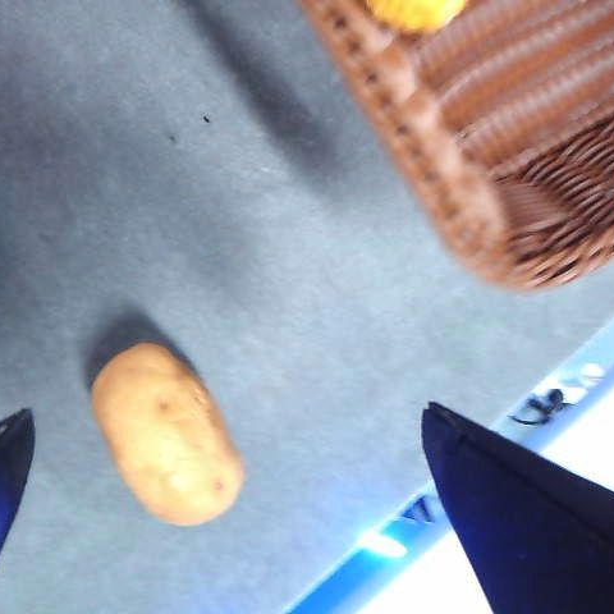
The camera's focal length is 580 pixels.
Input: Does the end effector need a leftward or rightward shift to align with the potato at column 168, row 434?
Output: left
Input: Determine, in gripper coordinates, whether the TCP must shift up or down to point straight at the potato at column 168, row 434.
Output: down
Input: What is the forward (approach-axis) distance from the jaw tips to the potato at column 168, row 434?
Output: about 4.3 in
